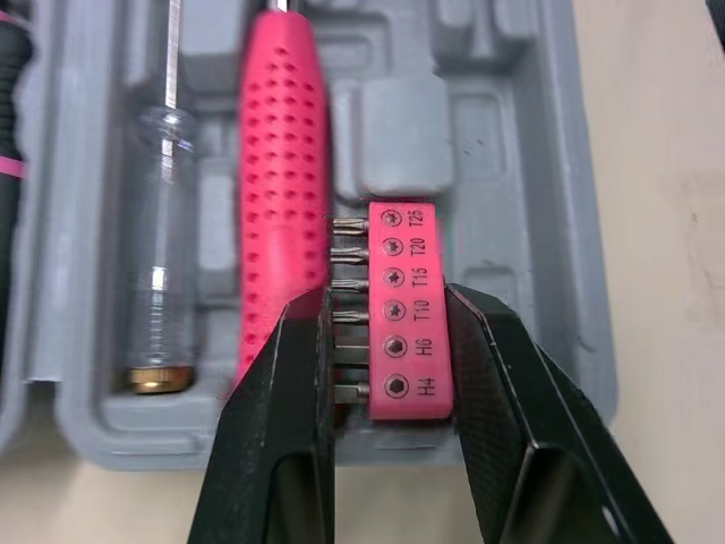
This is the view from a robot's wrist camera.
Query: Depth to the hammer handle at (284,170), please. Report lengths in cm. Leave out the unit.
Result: 9.8
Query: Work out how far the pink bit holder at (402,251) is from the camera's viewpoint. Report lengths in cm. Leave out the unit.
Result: 9.9
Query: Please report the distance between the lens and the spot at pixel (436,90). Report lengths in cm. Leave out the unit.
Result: 10.4
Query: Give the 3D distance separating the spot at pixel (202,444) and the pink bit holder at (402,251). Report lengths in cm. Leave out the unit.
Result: 5.9
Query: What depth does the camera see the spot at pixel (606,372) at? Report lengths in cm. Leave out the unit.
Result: 9.1
